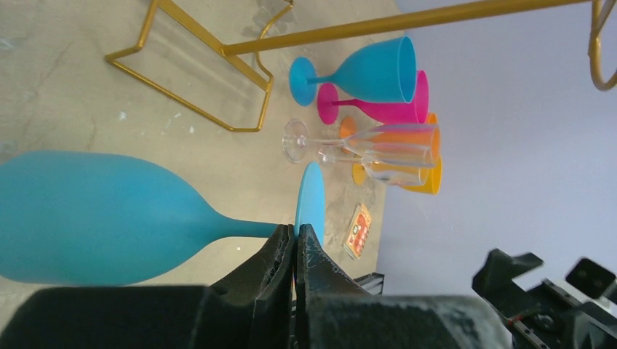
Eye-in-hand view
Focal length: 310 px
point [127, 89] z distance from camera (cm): 27.5
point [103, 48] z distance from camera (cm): 25.6
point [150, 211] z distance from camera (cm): 15.7
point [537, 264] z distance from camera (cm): 40.8
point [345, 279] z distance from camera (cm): 8.0
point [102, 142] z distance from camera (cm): 26.2
